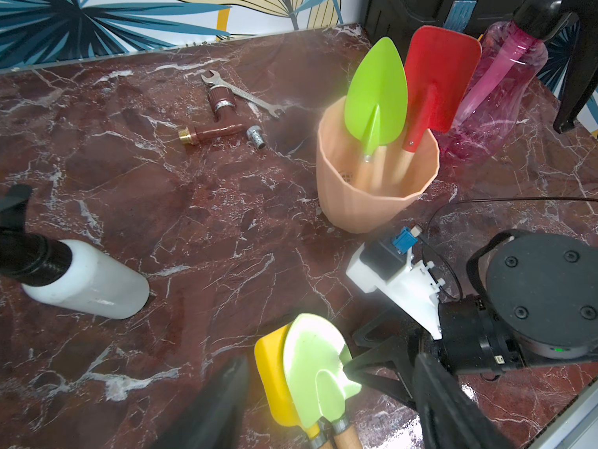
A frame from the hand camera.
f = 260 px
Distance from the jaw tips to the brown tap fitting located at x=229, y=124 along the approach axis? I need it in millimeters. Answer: 343
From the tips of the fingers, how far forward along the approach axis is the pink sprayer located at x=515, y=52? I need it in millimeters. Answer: 306
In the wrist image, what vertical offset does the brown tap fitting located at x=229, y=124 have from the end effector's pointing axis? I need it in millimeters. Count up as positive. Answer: 25
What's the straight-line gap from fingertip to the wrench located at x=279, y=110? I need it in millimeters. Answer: 418
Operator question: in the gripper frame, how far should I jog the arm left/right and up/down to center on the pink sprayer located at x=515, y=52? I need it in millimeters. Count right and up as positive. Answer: [225, 110]
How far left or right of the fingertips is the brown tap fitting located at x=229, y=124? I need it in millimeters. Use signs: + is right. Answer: -148
